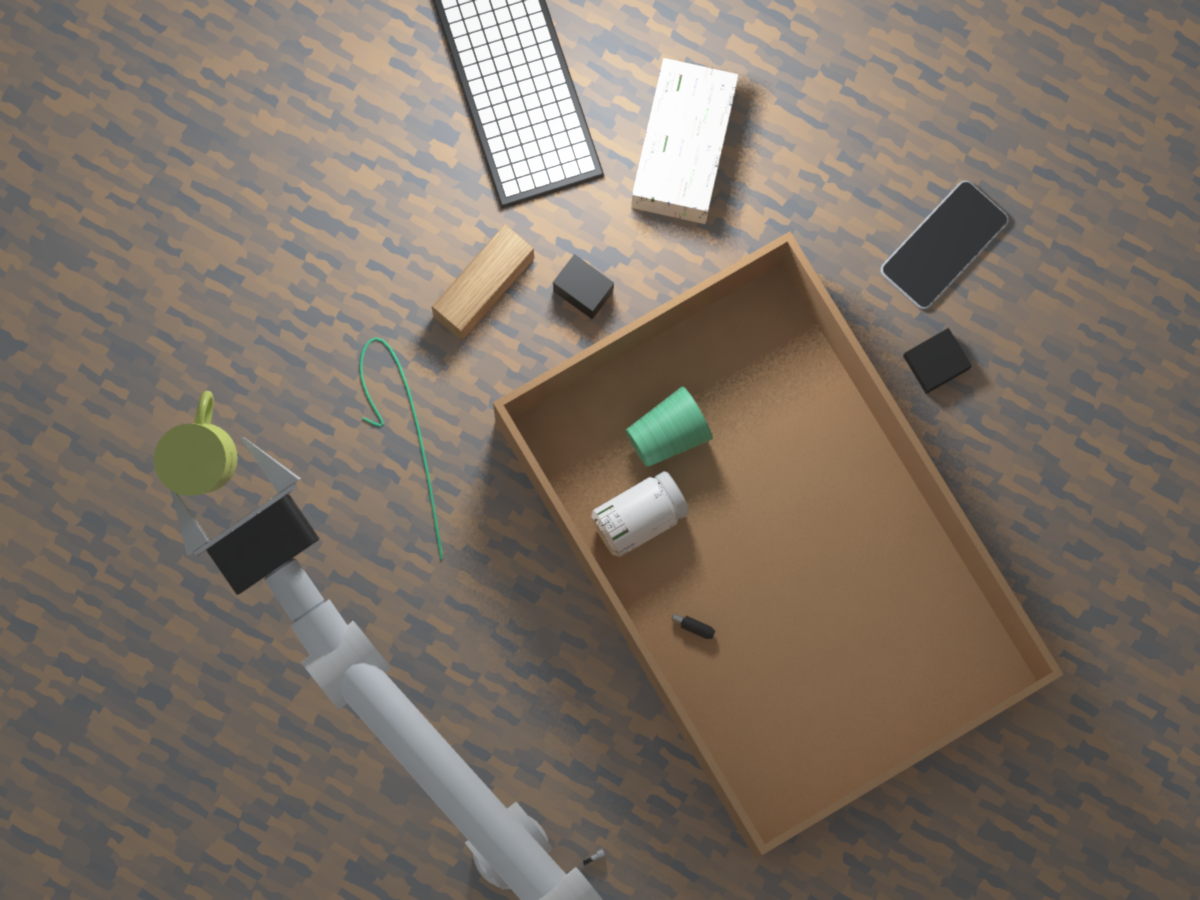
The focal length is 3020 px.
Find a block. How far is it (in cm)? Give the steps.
Position in the image: (583, 286)
Edge pixels: (561, 270), (604, 302)
Span in pixels = √((604 − 561)² + (302 − 270)²) = 54 px
Real span ≈ 6.4 cm
Depth = focal length × real span ÷ span in pixels = 3020 × 6.4 ÷ 54 = 357.9 cm
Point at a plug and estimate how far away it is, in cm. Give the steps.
Position in the image: (694, 626)
Edge pixels: (672, 616), (713, 634)
Span in pixels = √((713 − 672)² + (634 − 616)²) = 45 px
Real span ≈ 5.3 cm
Depth = focal length × real span ÷ span in pixels = 3020 × 5.3 ÷ 45 = 355.7 cm
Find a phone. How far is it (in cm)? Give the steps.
Position in the image: (944, 245)
Edge pixels: (900, 291), (988, 198)
Span in pixels = √((988 − 900)² + (291 − 198)²) = 128 px
Real span ≈ 15.7 cm
Depth = focal length × real span ÷ span in pixels = 3020 × 15.7 ÷ 128 = 370.4 cm
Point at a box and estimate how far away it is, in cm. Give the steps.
Position in the image: (937, 360)
Edge pixels: (914, 374), (960, 347)
Span in pixels = √((960 − 914)² + (374 − 347)²) = 53 px
Real span ≈ 6.4 cm
Depth = focal length × real span ÷ span in pixels = 3020 × 6.4 ÷ 53 = 364.7 cm
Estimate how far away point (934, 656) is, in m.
3.549
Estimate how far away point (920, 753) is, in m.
3.413
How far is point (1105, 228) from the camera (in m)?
3.644
